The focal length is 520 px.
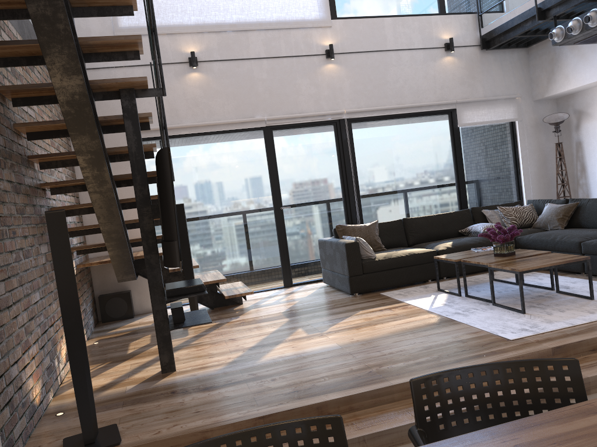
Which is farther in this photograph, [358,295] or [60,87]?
[358,295]

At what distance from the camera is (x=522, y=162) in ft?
24.1

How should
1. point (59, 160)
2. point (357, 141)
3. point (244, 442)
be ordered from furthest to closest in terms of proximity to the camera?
point (357, 141) → point (59, 160) → point (244, 442)

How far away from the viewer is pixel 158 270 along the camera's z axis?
3.63 metres

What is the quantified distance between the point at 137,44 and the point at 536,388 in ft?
9.60

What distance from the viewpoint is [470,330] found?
374 centimetres

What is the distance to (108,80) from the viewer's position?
11.0 ft

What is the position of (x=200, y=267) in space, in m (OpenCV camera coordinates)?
(-1.20, 0.44, 6.30)

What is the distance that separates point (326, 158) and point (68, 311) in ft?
15.1

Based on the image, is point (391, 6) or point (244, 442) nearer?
point (244, 442)

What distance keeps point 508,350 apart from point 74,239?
13.4 feet

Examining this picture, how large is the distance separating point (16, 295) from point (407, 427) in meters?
2.29

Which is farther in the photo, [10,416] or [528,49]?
[528,49]

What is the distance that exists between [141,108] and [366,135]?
285cm

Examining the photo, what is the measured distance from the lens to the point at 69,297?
2550 mm

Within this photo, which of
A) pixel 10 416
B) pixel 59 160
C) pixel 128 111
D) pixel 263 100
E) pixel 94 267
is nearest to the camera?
pixel 10 416

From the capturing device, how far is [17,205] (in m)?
3.26

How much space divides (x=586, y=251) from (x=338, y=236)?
2.59 metres

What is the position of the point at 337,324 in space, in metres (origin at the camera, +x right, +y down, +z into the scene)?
(0.33, 0.79, 4.40)

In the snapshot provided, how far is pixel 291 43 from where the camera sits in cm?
644

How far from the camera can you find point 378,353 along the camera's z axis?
11.5 feet

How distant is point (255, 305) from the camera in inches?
224

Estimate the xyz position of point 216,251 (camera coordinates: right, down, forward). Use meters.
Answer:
(-1.01, 0.24, 6.34)
